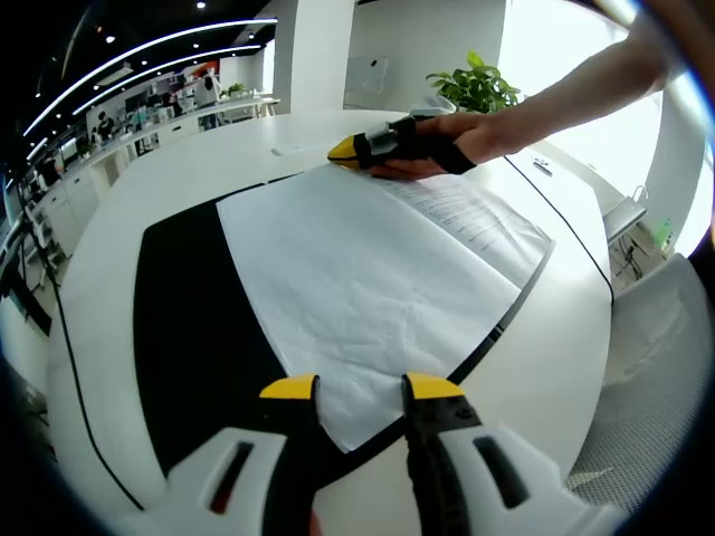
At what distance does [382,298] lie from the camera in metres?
0.166

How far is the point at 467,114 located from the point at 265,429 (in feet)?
1.069

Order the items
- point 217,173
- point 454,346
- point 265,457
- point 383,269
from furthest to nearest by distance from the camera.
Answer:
point 217,173 > point 383,269 > point 454,346 > point 265,457

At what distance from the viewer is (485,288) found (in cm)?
17.7

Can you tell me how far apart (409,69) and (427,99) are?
9.474 ft

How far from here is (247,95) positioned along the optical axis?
3113 millimetres

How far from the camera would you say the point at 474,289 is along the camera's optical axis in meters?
0.176

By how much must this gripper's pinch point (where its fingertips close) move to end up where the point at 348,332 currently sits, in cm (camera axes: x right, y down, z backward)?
(-1.2, -1.8, -3.0)

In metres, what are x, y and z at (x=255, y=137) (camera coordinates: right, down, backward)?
(-0.273, -0.336, -0.499)

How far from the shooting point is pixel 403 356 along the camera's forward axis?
0.135 m

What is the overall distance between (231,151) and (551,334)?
61.2 centimetres

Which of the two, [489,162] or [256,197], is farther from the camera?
[489,162]

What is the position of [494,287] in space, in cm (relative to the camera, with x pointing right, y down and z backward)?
(11.4, 1.7, -17.8)

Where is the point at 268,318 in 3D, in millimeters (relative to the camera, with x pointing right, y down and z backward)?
(-62, 34, -148)

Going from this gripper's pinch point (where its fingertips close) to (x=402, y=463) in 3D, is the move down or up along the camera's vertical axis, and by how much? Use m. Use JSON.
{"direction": "down", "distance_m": 0.045}

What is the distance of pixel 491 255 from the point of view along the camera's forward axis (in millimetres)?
208

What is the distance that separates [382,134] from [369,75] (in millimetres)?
3300

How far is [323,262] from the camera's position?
0.615 feet

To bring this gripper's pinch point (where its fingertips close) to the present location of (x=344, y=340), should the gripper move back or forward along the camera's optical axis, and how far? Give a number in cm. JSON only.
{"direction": "forward", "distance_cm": 2.6}

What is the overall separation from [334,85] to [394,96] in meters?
0.792

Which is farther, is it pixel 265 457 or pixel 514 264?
pixel 514 264

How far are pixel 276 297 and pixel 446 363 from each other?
12.4 centimetres

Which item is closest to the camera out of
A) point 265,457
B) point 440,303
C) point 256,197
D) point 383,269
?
point 265,457

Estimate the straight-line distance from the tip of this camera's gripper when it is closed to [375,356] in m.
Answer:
0.020

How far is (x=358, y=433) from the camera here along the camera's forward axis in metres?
0.101

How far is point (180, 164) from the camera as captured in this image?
37.6 centimetres
